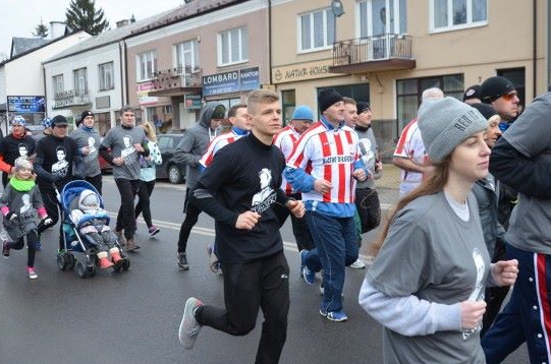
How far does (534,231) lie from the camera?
322cm

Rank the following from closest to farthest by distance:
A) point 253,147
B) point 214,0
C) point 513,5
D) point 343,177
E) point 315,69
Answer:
point 253,147 < point 343,177 < point 513,5 < point 315,69 < point 214,0

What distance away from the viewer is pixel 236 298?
4042 mm

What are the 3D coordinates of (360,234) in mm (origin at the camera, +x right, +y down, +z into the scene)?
(865, 538, 6788)

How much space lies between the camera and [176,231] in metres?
11.1

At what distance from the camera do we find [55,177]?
916cm

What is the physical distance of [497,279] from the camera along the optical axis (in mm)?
2658

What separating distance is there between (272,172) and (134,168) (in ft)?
18.4

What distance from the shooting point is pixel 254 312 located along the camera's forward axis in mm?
4071

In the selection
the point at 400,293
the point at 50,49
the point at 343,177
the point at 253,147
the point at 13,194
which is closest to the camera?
the point at 400,293

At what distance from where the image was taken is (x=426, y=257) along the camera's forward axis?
235 centimetres

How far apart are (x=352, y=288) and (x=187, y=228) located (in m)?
2.39

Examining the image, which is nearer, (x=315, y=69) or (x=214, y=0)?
(x=315, y=69)

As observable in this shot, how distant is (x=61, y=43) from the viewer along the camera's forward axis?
54732 mm

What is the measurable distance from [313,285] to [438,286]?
4.75 meters

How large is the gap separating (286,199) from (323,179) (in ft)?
4.02

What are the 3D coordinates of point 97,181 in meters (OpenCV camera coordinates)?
(-2.68, -0.01, 9.97)

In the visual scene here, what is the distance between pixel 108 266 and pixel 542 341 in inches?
229

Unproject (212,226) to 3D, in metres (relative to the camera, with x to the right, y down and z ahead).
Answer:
(-1.10, 0.77, 11.50)

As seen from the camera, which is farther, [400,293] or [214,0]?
[214,0]

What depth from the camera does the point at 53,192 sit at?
9636 mm

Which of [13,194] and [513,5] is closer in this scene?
[13,194]

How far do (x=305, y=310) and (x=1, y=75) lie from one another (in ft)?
180
